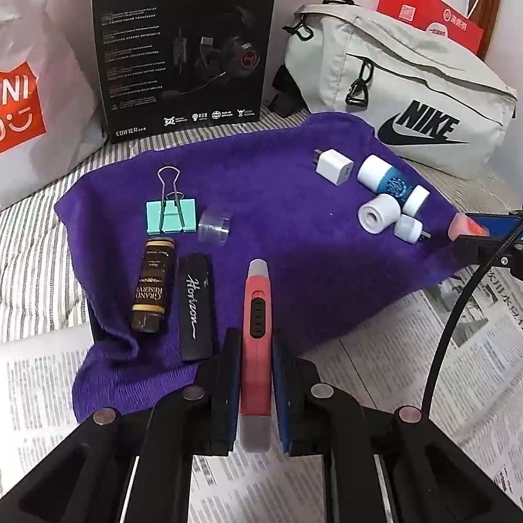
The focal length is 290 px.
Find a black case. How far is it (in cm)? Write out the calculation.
Position in the image: (196, 308)
Opposite edges: (177, 309), (213, 306)
Span in the image = √((213 − 177)² + (309 − 306)²) = 36 px
True span ≈ 2.4 cm
Depth = focal length × true span / span in the image = 290 × 2.4 / 36 = 19.3 cm
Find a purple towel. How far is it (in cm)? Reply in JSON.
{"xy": [283, 219], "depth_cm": 25.1}
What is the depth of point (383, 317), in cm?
20.5
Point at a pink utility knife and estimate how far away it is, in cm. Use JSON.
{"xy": [257, 308], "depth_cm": 12.2}
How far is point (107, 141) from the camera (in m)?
0.326
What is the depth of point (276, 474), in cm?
13.5
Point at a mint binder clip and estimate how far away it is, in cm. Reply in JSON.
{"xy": [170, 214], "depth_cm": 22.7}
